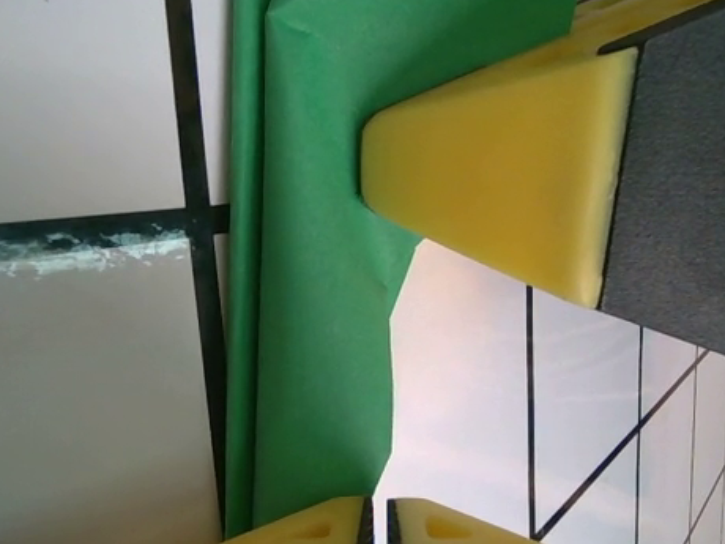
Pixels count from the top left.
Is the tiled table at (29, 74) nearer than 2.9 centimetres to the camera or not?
no
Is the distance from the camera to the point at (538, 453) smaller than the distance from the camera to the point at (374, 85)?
no
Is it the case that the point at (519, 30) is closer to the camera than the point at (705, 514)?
yes
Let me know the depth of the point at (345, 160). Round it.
Looking through the camera, the point at (345, 160) is about 10 centimetres away.
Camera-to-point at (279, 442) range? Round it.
The range from the camera to the point at (279, 442) is 9 centimetres.
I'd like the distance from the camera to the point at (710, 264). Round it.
The camera sees the point at (710, 264) at a depth of 9 centimetres.
